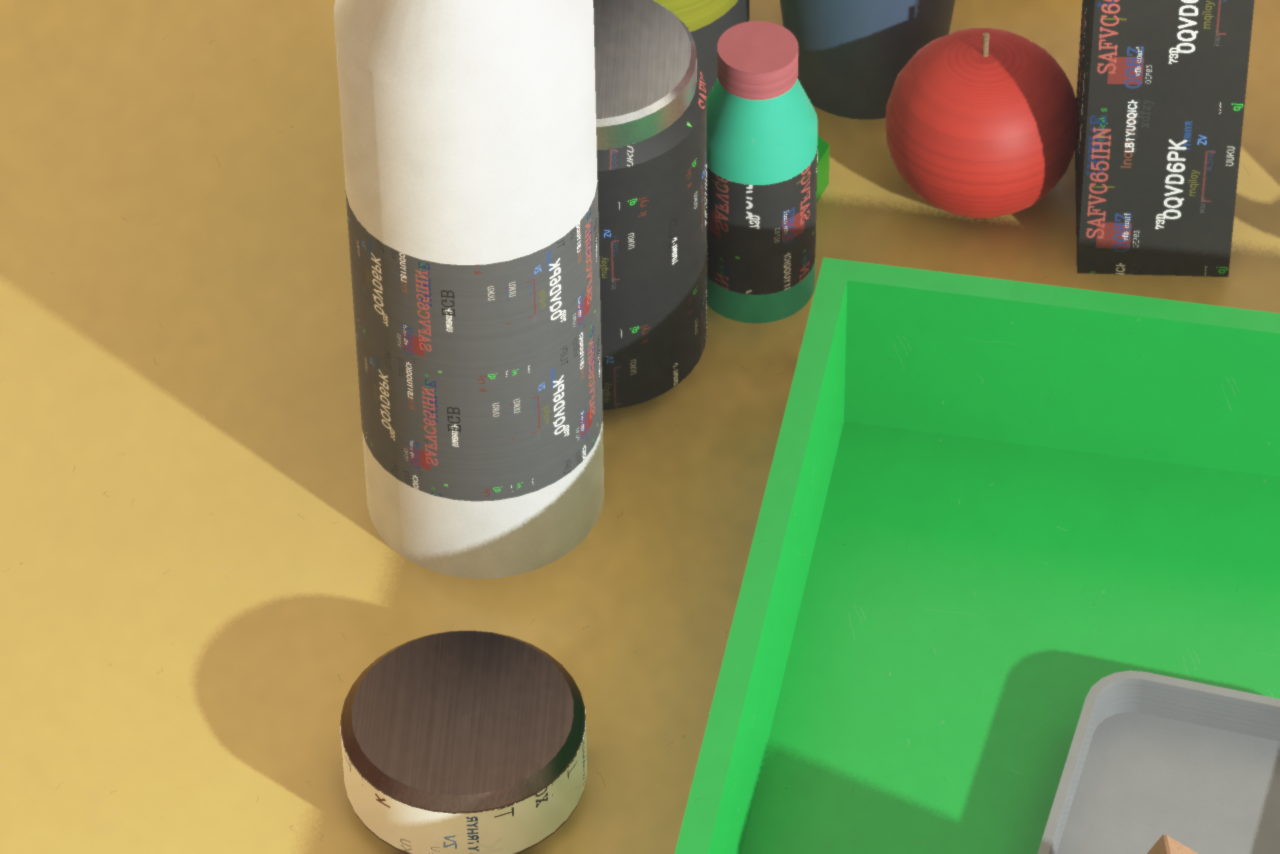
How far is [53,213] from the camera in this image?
2010 millimetres

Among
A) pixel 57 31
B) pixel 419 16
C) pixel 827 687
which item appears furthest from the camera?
pixel 57 31

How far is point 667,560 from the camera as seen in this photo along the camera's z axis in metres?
1.871

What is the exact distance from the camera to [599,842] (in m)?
1.774

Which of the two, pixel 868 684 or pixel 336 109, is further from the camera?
pixel 336 109

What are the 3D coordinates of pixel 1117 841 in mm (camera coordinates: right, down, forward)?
(164, 143, 1764)

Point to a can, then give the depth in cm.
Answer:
(464, 745), 176.0 cm

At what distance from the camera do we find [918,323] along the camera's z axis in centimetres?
187.5

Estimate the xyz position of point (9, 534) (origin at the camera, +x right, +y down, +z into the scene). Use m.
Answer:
(-0.232, 0.040, 1.884)

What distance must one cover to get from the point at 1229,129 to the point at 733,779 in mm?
363

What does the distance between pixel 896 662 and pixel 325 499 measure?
226 millimetres

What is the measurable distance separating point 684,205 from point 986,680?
207 mm

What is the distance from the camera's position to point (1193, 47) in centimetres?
189.6

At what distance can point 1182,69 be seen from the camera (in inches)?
74.93

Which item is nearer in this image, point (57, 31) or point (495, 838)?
point (495, 838)

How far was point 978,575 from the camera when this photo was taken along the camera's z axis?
1859 millimetres

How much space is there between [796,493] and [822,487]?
0.267ft

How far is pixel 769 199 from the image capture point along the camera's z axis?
1916 millimetres
